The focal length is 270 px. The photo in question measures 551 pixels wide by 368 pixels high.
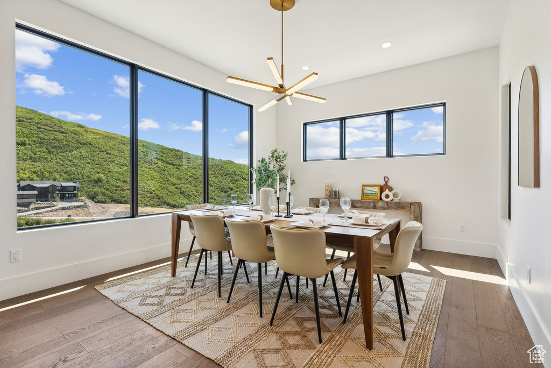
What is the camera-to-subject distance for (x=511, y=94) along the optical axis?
2.97 m

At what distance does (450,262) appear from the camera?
3.60 m

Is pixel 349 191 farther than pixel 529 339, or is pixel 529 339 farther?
pixel 349 191

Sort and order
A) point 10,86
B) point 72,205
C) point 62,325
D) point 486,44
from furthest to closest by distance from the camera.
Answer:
point 486,44
point 72,205
point 10,86
point 62,325

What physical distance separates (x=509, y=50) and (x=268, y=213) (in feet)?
10.5

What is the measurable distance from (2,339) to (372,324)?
2564 mm

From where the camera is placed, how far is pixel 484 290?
2693mm

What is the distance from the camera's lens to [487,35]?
136 inches

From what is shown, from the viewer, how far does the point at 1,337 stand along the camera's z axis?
1.90m

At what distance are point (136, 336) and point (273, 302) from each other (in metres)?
1.10

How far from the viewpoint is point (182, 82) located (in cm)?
424

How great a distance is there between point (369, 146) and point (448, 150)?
1.24 meters

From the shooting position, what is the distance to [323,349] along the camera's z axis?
1.76m

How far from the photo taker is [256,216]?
108 inches

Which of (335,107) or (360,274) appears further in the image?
(335,107)

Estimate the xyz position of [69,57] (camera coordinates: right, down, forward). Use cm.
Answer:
(-233, -143, 303)

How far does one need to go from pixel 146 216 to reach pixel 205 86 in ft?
7.57

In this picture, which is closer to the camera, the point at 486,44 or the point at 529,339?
the point at 529,339

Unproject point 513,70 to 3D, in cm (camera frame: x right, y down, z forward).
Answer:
(245, -117, 275)

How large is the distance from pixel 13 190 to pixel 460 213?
550cm

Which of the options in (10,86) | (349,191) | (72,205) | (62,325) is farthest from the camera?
(349,191)

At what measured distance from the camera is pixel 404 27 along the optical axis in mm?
3256

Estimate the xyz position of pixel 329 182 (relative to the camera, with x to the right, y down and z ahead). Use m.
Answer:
(1.04, -0.03, 5.21)
